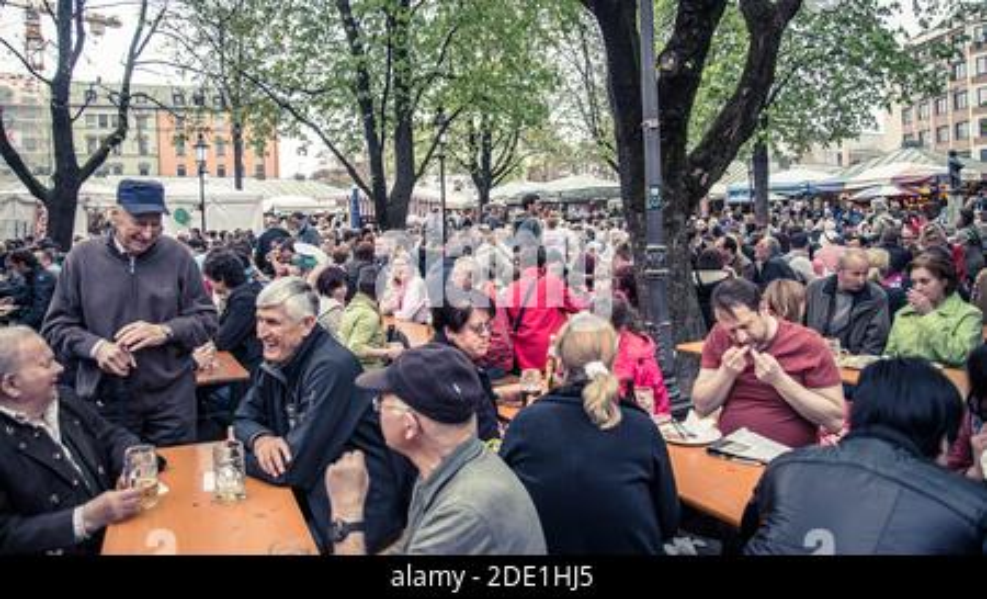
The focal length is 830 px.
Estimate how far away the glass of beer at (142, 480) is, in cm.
326.2
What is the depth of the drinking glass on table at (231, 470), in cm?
336.5
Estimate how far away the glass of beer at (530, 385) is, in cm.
499.2
